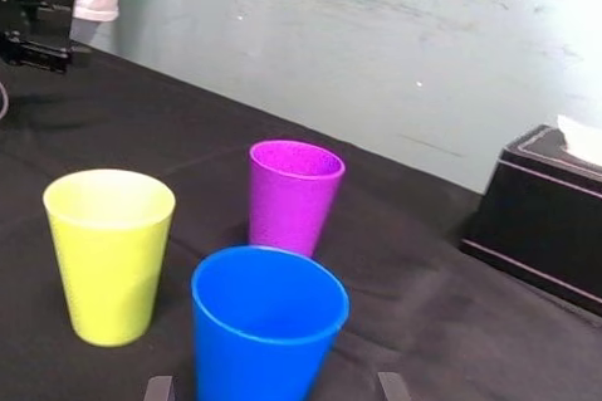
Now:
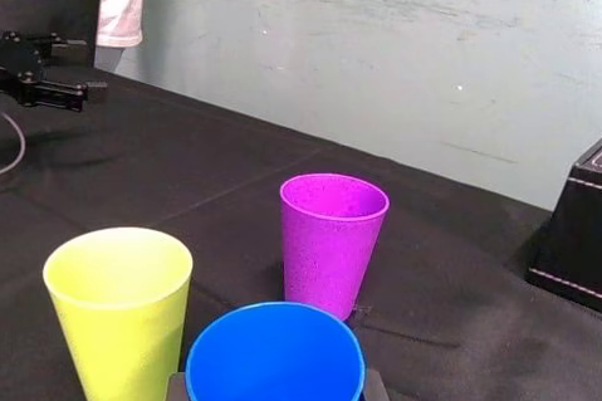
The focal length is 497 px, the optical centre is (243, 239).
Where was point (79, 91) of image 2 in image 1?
[64, 54]
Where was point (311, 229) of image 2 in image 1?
[277, 186]
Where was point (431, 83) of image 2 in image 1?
[393, 78]
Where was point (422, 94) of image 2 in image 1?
[385, 88]
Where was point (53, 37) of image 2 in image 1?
[39, 0]
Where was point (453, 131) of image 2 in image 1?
[410, 124]
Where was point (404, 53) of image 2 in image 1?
[370, 48]
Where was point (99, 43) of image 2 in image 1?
[76, 15]
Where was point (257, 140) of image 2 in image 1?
[228, 117]
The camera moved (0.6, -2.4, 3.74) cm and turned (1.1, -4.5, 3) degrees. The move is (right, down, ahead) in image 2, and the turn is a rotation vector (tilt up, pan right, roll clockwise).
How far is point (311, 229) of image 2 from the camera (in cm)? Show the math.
In image 1: (277, 186)
Lens distortion: small
Corrected for the turn = (277, 186) rotated by (-1.1, 4.5, -3) degrees = (314, 192)
Disparity in y = 192 − 229 = -37 px
Pixels from centre = 192 − 239 = -47 px
Depth = (focal length × move down − pixels from centre × move ahead) ÷ disparity = (497 × (-2.4) − (-47) × 3.74) ÷ (-37) = (-1192.8 − (-175.78)) ÷ (-37) = -1017.02 ÷ (-37) = 27.5 cm
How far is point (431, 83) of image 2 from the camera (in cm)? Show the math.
In image 1: (393, 78)
Lens distortion: small
Corrected for the turn = (393, 78) rotated by (-1.1, 4.5, -3) degrees = (427, 76)
Disparity in y = 76 − 83 = -7 px, too small to triangulate
Estimated depth ≈ 76.9 cm
